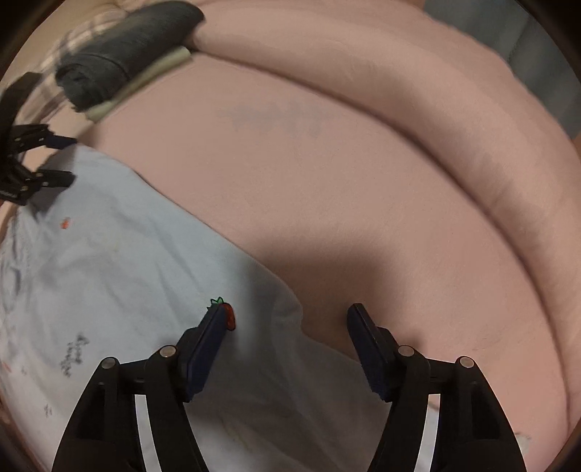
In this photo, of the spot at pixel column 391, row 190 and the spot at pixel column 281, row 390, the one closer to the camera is the spot at pixel column 281, row 390.
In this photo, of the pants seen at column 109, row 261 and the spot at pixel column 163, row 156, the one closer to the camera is the pants seen at column 109, row 261.
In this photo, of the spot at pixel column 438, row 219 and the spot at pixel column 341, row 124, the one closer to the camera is the spot at pixel column 438, row 219.
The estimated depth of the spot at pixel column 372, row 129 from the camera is 17 cm.
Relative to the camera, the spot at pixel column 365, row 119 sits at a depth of 18 cm.
